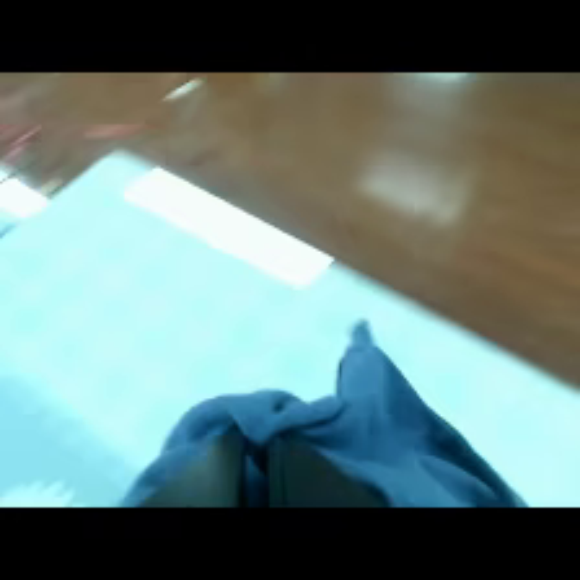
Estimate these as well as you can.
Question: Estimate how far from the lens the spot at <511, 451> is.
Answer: ~61.7 cm

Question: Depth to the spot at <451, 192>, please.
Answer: ~80.0 cm

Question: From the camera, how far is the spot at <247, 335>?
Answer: ~72.3 cm

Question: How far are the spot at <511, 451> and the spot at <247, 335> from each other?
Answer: ~31.7 cm

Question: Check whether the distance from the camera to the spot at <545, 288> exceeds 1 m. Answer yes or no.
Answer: No

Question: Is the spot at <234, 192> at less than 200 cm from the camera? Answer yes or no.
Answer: Yes

